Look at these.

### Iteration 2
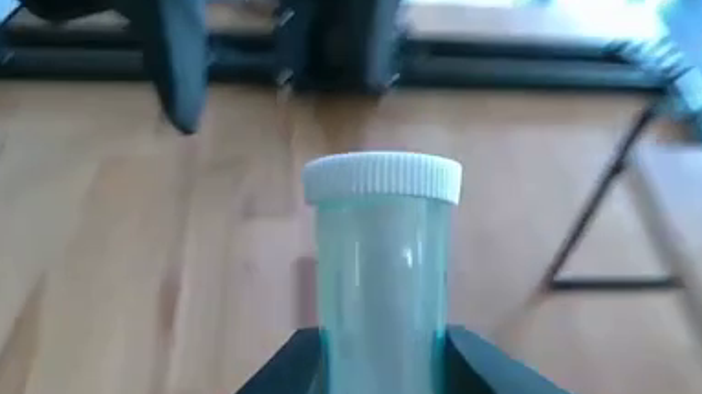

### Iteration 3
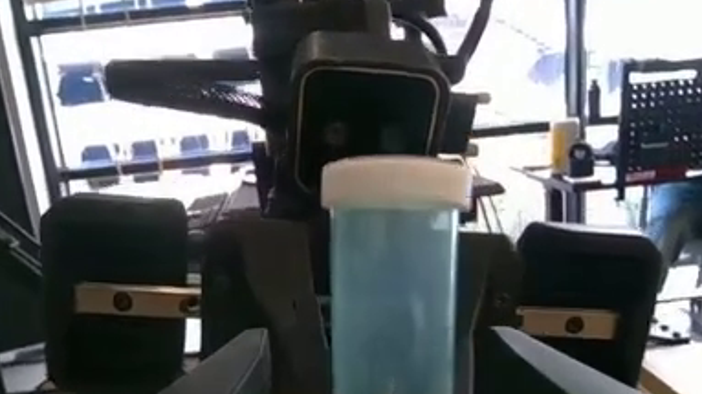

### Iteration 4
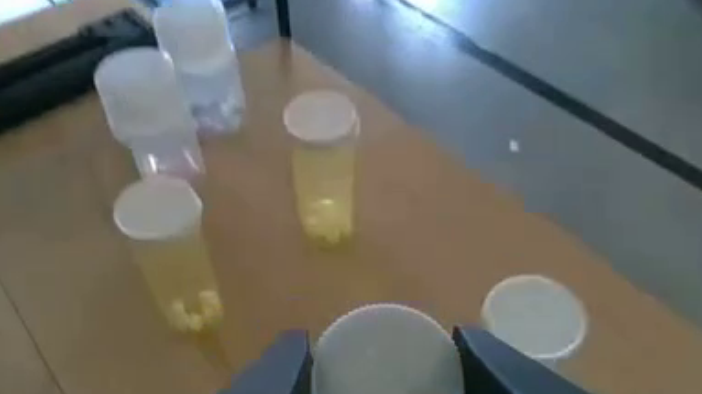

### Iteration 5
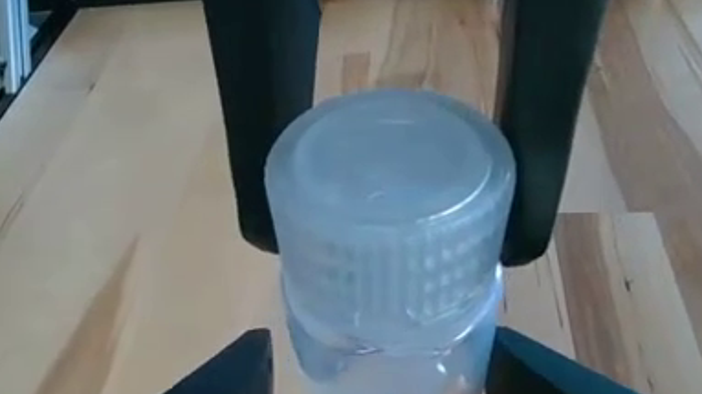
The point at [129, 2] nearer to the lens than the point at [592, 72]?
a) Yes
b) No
b
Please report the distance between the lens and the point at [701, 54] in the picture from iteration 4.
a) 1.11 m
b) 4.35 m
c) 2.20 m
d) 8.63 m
c
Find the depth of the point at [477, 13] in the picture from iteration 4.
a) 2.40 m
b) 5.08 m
a
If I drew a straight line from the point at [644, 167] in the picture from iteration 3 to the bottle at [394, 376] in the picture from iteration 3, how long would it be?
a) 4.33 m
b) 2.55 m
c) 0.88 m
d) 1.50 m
b
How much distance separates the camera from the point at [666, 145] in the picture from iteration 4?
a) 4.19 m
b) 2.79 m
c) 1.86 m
c
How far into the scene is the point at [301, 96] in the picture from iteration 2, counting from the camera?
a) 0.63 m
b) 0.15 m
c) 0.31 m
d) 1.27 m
a
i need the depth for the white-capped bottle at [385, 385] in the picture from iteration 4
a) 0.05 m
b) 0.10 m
b
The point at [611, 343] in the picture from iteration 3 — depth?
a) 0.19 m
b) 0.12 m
a
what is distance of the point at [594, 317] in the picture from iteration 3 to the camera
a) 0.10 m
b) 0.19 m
b
